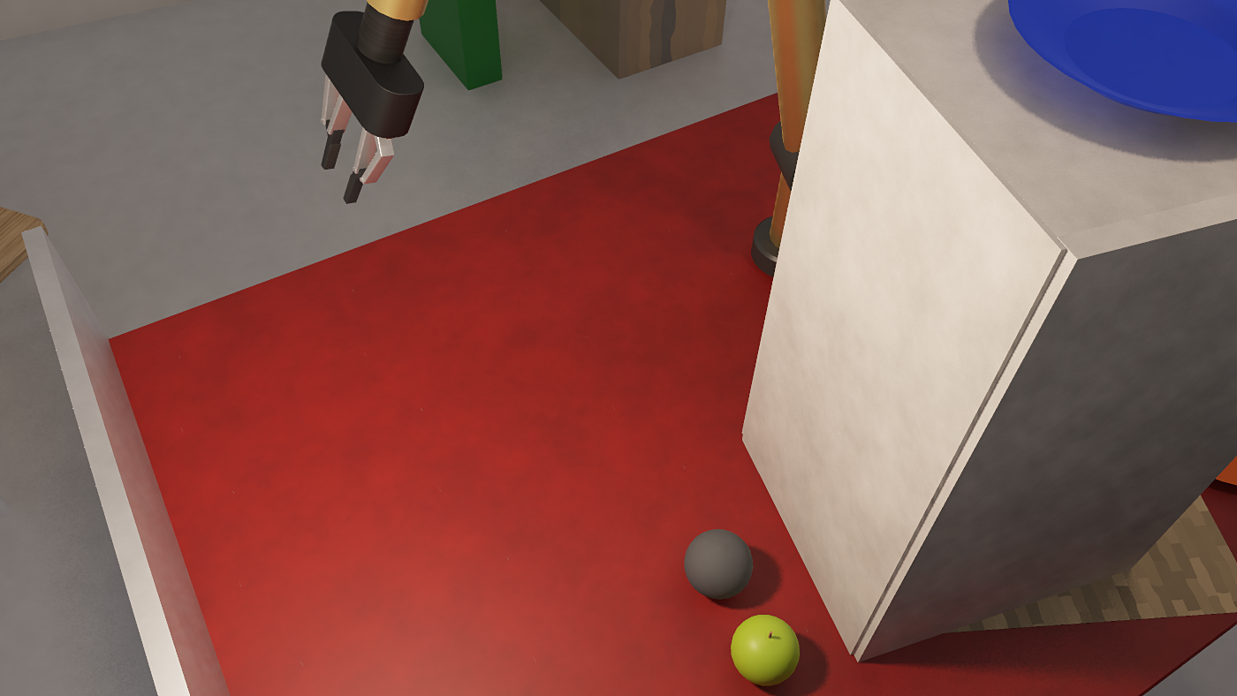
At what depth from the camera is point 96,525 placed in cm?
195.5

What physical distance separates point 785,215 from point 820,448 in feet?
1.310

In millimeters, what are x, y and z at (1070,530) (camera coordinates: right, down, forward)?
(386, 156, 817)

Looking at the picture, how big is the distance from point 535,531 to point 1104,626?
1.865ft

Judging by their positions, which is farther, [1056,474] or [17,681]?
[17,681]

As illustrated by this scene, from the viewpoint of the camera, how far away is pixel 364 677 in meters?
0.888

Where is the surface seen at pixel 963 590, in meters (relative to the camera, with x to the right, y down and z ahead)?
(0.305, 0.214, 0.845)

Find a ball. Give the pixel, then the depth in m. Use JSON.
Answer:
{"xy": [718, 563], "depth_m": 0.900}

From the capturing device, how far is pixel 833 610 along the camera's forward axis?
0.924m

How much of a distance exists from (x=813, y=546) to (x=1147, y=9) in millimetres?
539

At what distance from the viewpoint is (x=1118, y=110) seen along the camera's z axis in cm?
57.5

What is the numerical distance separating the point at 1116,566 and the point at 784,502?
1.082 ft

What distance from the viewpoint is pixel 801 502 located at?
0.936m

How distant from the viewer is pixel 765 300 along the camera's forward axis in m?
1.202

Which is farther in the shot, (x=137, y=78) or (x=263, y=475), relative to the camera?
(x=137, y=78)

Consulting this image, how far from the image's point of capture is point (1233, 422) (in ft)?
2.455

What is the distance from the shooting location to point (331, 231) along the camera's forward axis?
2.519 m

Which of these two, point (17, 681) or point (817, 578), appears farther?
point (17, 681)
